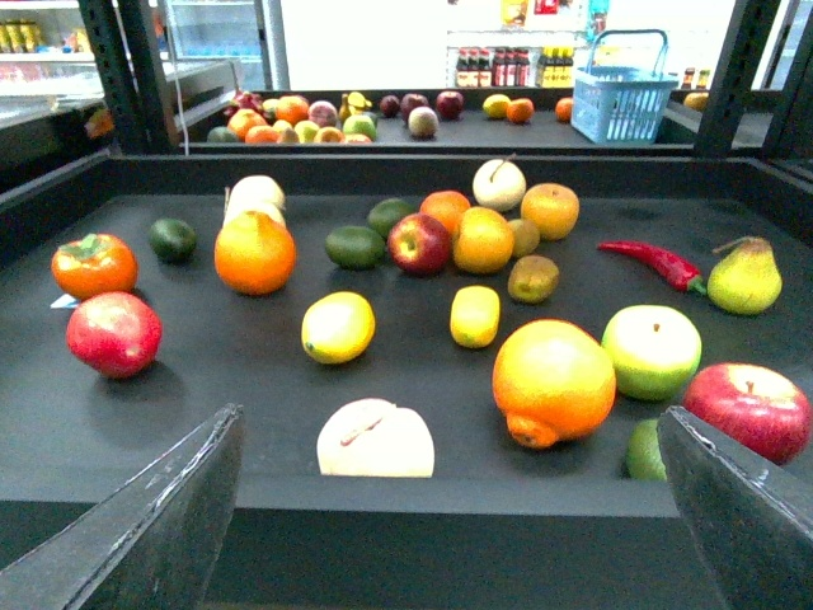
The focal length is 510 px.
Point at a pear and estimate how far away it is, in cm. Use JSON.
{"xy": [745, 276], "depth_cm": 57.0}
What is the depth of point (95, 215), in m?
0.864
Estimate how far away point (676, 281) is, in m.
0.646
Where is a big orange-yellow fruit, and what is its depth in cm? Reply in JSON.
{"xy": [554, 378], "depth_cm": 37.6}
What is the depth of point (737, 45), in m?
0.977
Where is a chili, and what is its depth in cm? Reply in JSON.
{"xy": [656, 266], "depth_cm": 68.5}
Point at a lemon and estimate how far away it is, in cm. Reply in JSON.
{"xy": [337, 325], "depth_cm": 49.3}
